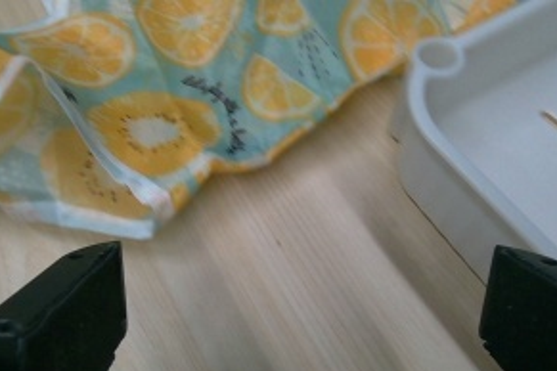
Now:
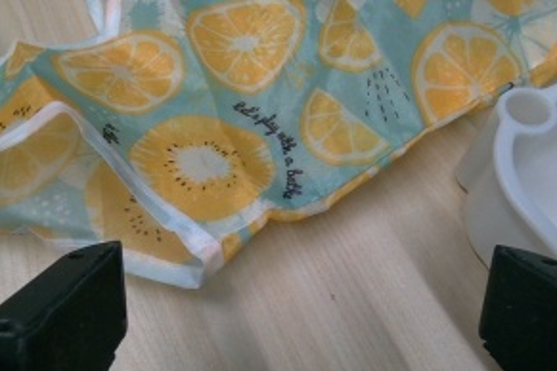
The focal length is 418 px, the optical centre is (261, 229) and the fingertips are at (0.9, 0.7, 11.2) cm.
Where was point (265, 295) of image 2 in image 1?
[214, 244]
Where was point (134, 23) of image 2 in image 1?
[84, 6]
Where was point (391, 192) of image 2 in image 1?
[329, 146]
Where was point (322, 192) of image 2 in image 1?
[263, 146]
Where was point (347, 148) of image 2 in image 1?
[284, 105]
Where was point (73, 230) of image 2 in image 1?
[30, 193]
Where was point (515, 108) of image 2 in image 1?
[426, 54]
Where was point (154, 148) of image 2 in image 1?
[109, 115]
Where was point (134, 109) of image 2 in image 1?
[88, 84]
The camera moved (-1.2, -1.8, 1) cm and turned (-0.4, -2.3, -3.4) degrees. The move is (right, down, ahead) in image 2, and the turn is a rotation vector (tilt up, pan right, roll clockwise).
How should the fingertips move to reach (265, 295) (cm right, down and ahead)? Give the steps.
Same point in image 1: (214, 244)
Lens distortion: small
Without the rotation = (214, 244) rotated by (0.4, 2.3, 3.4) degrees = (230, 239)
Shift in y = 239 − 295 = -56 px
Pixels from centre = 239 − 229 = 10 px
Depth = (focal length × move down − pixels from centre × move ahead) ÷ shift = (418 × (-1.8) − 10 × 1) ÷ (-56) = (-752.4 − 10) ÷ (-56) = -762.4 ÷ (-56) = 13.6 cm
Right of the camera = (x − centre x) × depth ÷ focal length = (265 − 261) × 13.6 ÷ 418 = 0.1 cm
Down from the camera = (y − centre y) × depth ÷ focal length = (295 − 229) × 13.6 ÷ 418 = 2.1 cm
Offset = (right, down, depth) − fingertips = (0.1, 2.1, 13.6) − (0.9, 0.7, 11.2) = (-0.8, 1.4, 2.4) cm
If I closed now, would that point be between the fingertips? no
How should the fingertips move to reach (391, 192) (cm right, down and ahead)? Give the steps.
Same point in image 1: (329, 146)
Lens distortion: small
Without the rotation = (329, 146) rotated by (0.4, 2.3, 3.4) degrees = (351, 147)
Shift in y = 147 − 192 = -45 px
Pixels from centre = 147 − 229 = -82 px
Depth = (focal length × move down − pixels from centre × move ahead) ÷ shift = (418 × (-1.8) − (-82) × 1) ÷ (-45) = (-752.4 − (-82)) ÷ (-45) = -670.4 ÷ (-45) = 14.9 cm
Right of the camera = (x − centre x) × depth ÷ focal length = (391 − 261) × 14.9 ÷ 418 = 4.6 cm
Down from the camera = (y − centre y) × depth ÷ focal length = (192 − 229) × 14.9 ÷ 418 = -1.3 cm
Offset = (right, down, depth) − fingertips = (4.6, -1.3, 14.9) − (0.9, 0.7, 11.2) = (3.7, -2.0, 3.7) cm
If I closed now, would that point be between the fingertips? no
